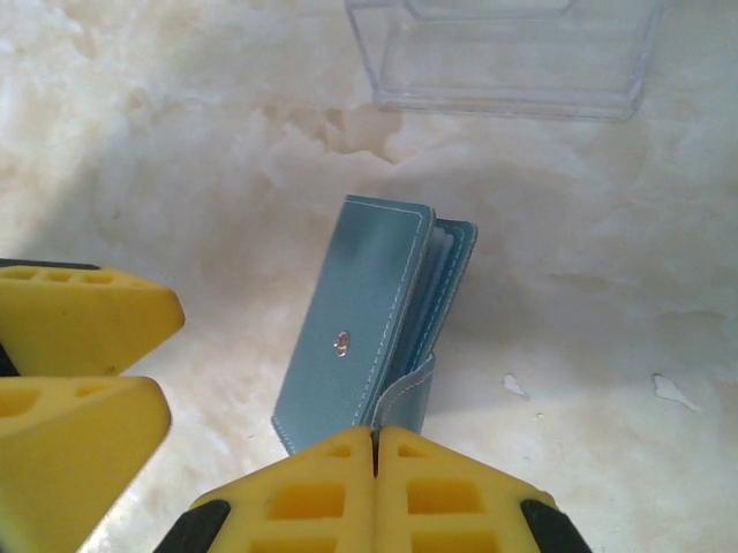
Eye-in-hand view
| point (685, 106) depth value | 16.2 cm. |
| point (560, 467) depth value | 16.7 cm. |
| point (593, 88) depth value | 17.3 cm. |
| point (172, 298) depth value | 16.0 cm. |
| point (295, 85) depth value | 22.3 cm. |
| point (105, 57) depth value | 27.6 cm. |
